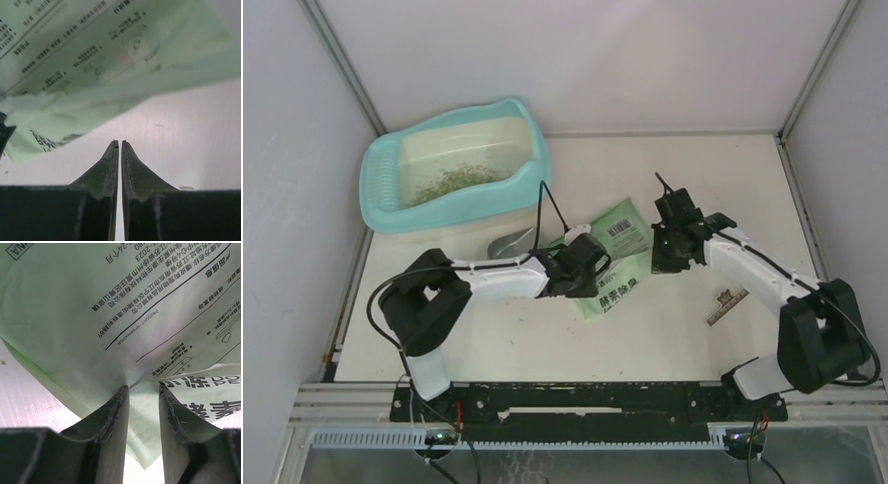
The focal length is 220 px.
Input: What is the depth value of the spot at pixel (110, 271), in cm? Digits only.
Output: 12.1
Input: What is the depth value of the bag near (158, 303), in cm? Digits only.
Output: 12.9
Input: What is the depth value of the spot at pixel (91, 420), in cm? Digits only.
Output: 8.9
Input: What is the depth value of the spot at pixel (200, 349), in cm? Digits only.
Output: 14.8
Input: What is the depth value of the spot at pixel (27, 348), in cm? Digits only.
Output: 13.3
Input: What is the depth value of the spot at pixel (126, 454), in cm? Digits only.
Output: 17.7
